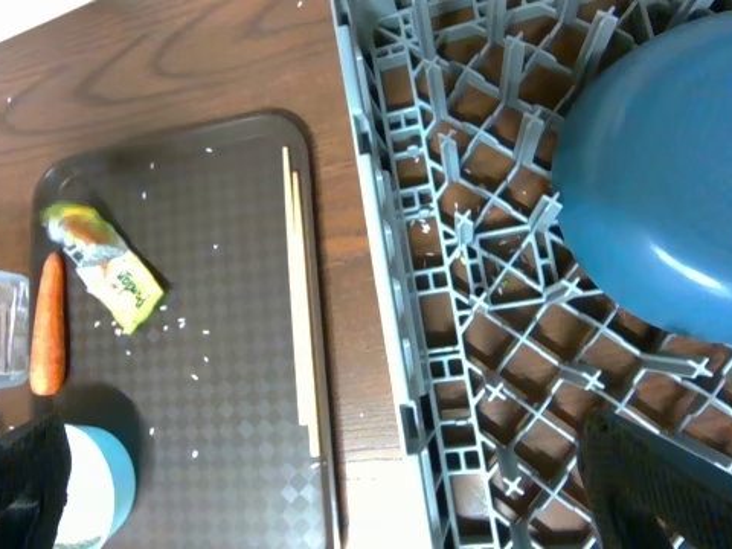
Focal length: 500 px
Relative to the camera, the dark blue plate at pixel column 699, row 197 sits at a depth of 10.8 inches.
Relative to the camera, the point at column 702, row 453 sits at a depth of 13.3 inches.
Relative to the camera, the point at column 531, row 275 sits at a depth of 14.9 inches.
